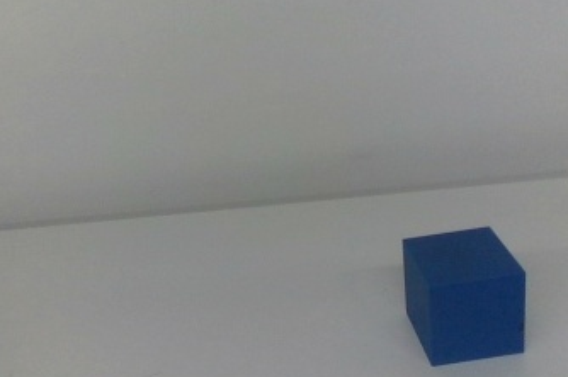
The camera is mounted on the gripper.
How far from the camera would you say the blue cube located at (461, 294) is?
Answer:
389 millimetres
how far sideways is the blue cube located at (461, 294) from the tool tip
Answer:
right: 98 millimetres
